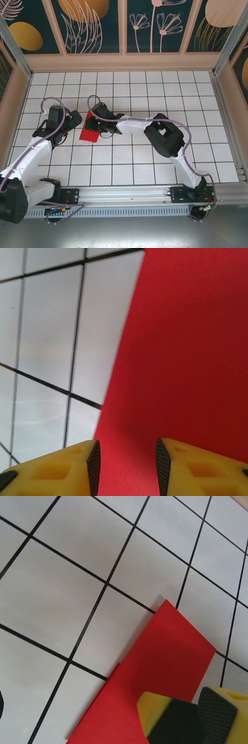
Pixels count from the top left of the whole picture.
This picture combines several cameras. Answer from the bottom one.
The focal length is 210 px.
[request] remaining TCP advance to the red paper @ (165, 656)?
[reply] 134 mm
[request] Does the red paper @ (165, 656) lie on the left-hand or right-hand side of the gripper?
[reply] Right
